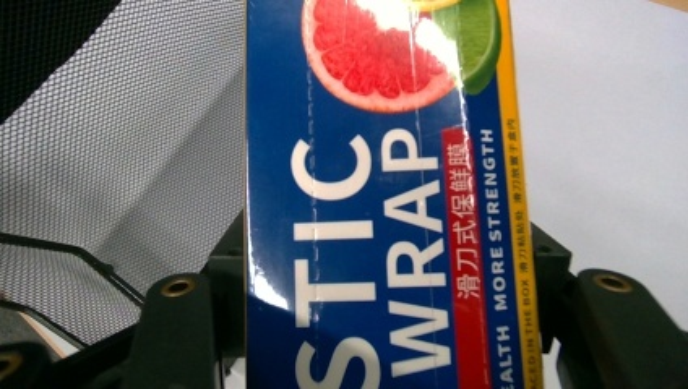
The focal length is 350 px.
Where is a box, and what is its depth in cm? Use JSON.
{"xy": [374, 195], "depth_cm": 6.9}
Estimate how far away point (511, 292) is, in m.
0.066
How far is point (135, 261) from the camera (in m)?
0.295
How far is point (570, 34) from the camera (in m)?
0.306
